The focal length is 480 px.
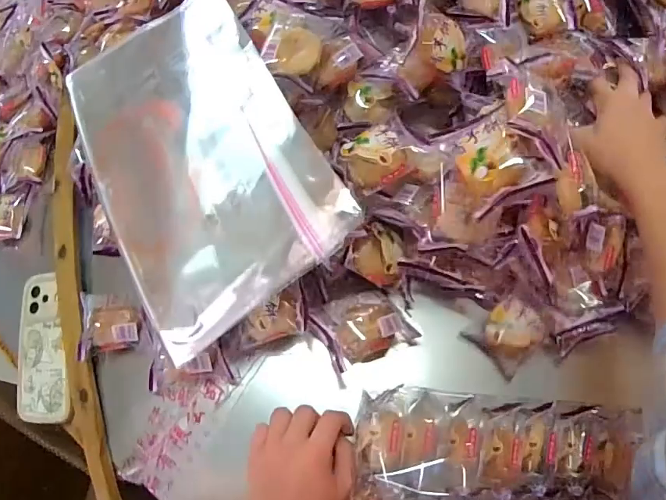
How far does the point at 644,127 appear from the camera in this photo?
0.38 meters

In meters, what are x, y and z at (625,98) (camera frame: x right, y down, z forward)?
(0.280, -0.158, 0.395)

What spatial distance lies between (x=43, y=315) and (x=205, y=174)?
0.27 metres

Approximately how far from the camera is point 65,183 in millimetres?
523

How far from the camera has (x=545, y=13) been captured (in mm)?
414

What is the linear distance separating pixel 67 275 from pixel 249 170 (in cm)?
25.4

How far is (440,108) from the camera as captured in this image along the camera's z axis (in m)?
0.55

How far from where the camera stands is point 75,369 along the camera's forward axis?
1.471ft

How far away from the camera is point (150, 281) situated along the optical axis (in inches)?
17.61

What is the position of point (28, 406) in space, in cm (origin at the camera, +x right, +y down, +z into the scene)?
(-35.2, 16.0, 44.2)

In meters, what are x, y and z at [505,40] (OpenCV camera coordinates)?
(0.160, -0.211, 0.421)

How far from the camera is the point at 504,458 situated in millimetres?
372

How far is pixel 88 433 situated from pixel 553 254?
49.1 centimetres

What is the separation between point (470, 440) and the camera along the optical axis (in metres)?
0.38

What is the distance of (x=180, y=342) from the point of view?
42.3 cm
